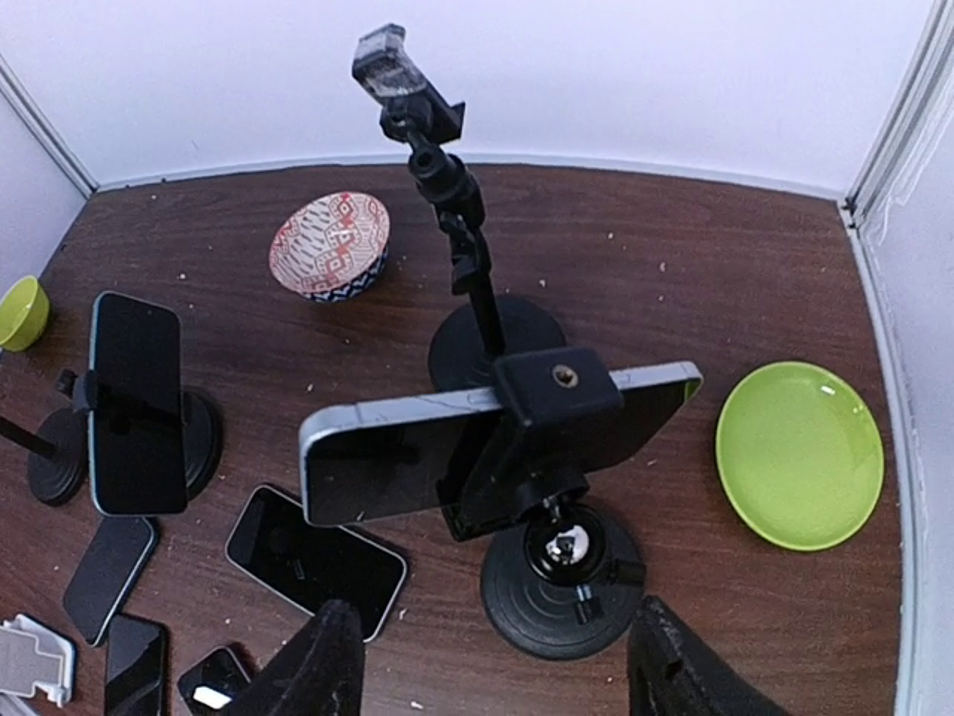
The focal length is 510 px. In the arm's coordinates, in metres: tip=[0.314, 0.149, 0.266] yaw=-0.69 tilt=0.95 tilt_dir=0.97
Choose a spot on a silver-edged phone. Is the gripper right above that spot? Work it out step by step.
Silver-edged phone: at (403, 448)
Going straight down, the gripper lands at: (537, 622)
Offset right in the picture ≈ -0.027 m
Offset up in the picture ≈ 0.049 m
Picture right, in the arm's axes = (cos(yaw), sin(yaw)) = (cos(-0.69), sin(-0.69)) = (0.771, -0.637)
Picture up, in the arm's axes = (-sin(yaw), cos(yaw)) = (0.637, 0.771)
Move = offset right * picture right + offset up * picture up = -0.027 * (0.771, -0.637) + 0.049 * (0.637, 0.771) = (0.010, 0.055) m
Goal = tip + move = (0.314, 0.149) + (0.010, 0.055) = (0.324, 0.204) m
Length of the move = sqrt(0.010^2 + 0.055^2) = 0.056 m
Lined up (within 0.02 m)? 0.056 >= 0.02, so no
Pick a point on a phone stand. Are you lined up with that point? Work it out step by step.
Phone stand: at (564, 582)
Going straight down, the gripper lands at: (537, 622)
Offset right in the picture ≈ 0.015 m
Offset up in the picture ≈ 0.013 m
Picture right, in the arm's axes = (cos(yaw), sin(yaw)) = (cos(-0.69), sin(-0.69)) = (0.771, -0.637)
Picture up, in the arm's axes = (-sin(yaw), cos(yaw)) = (0.637, 0.771)
Move = offset right * picture right + offset up * picture up = 0.015 * (0.771, -0.637) + 0.013 * (0.637, 0.771) = (0.020, 0.000) m
Goal = tip + move = (0.314, 0.149) + (0.020, 0.000) = (0.334, 0.149) m
Length of the move = sqrt(0.020^2 + 0.000^2) = 0.02000 m
Lined up (within 0.02 m)? 0.02000 >= 0.02, so no
